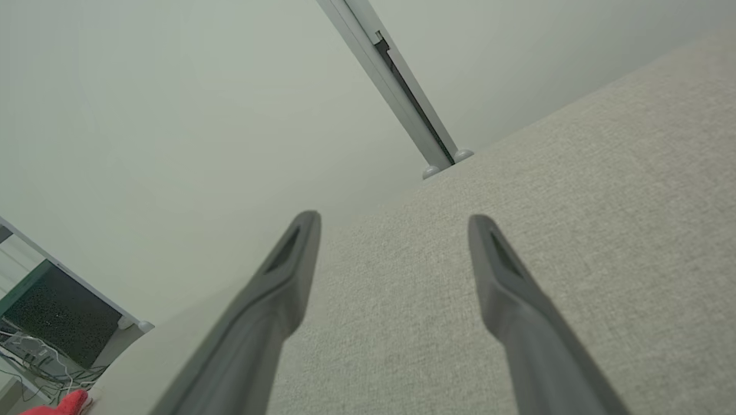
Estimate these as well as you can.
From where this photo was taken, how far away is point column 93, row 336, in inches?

77.6 inches

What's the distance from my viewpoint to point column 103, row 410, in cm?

48.9 centimeters

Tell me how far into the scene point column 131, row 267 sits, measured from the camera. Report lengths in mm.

1025 millimeters

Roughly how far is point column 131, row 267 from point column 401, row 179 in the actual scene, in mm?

767 millimeters

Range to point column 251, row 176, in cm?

80.8 centimeters

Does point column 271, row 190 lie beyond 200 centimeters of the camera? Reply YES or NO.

NO

